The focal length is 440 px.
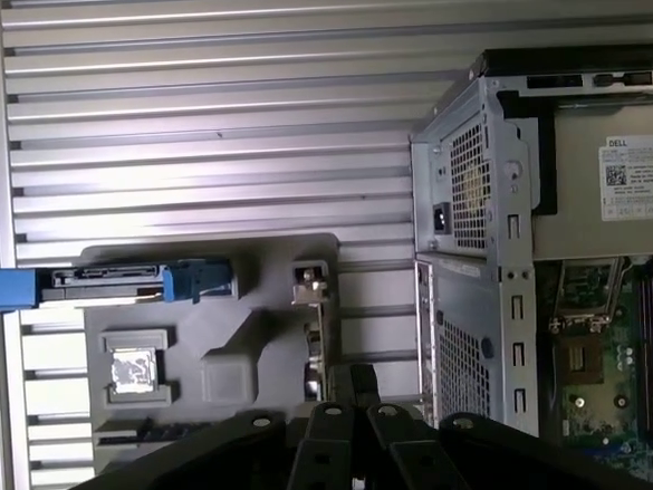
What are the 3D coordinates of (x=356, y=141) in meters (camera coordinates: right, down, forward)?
(0.025, -0.088, 0.374)

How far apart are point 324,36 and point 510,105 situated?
0.214 meters

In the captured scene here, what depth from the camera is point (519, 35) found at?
0.373 metres

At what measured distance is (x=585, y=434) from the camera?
1.222ft

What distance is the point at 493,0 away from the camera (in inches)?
14.61

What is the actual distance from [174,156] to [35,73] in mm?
141

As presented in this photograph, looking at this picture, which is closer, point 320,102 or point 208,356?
point 208,356

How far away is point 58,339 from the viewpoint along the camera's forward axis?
0.372 metres

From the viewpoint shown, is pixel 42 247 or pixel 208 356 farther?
pixel 42 247

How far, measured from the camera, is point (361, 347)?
1.243 ft

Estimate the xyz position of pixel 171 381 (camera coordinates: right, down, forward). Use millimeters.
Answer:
(-131, 115, 367)

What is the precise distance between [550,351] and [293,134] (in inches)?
11.06

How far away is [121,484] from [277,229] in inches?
11.85

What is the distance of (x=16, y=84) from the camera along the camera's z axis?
367 millimetres

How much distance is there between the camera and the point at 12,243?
14.57 inches

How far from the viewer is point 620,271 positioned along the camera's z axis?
36.1 cm

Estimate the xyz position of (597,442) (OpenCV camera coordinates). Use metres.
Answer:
(0.228, 0.166, 0.373)

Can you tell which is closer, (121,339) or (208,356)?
(208,356)

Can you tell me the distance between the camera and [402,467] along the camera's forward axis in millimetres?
85

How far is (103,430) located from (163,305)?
0.109 m

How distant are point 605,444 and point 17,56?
0.599 meters
